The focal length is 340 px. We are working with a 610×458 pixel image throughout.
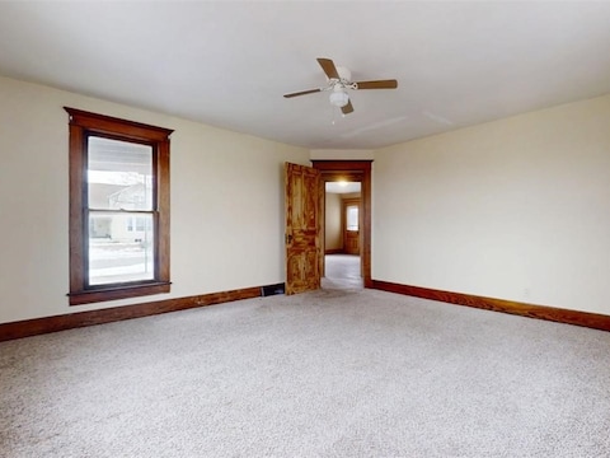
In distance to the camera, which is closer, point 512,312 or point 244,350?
point 244,350

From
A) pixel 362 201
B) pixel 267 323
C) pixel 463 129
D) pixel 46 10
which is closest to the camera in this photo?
pixel 46 10

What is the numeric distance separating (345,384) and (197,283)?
3195 millimetres

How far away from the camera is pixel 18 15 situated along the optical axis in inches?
103

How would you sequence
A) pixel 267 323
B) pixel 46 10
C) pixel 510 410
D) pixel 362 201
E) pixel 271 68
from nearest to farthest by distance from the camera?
pixel 510 410
pixel 46 10
pixel 271 68
pixel 267 323
pixel 362 201

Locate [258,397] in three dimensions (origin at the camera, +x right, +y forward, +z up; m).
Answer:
(-0.28, 2.25, -1.08)

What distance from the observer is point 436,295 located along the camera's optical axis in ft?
16.6

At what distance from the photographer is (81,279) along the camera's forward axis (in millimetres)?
4092

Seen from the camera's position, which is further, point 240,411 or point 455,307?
point 455,307

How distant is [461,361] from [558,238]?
7.37ft

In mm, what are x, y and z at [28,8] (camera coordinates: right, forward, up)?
(-1811, 2514, 1465)

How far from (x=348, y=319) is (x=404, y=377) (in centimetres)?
163

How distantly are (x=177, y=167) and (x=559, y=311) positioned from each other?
5.12m

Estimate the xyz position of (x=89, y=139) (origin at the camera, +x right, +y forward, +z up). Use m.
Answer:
(-2.45, 4.28, 1.03)

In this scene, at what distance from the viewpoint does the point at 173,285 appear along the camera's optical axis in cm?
479

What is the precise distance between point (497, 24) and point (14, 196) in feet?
15.1

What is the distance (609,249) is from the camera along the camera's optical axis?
10.8 ft

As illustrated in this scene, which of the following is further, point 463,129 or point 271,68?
point 463,129

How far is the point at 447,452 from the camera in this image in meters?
1.59

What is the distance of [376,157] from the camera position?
6.07 meters

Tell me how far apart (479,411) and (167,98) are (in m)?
4.20

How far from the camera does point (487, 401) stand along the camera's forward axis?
2023 mm

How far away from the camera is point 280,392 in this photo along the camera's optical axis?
90.5 inches
